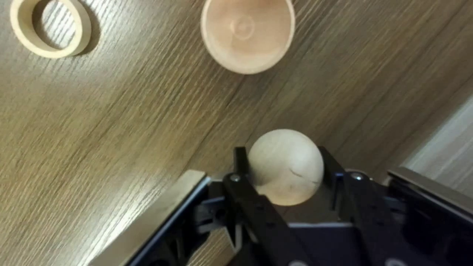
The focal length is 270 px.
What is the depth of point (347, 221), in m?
0.109
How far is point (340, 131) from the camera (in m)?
0.223
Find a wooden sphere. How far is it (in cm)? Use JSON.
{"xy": [286, 169], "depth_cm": 13.9}
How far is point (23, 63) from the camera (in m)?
0.184
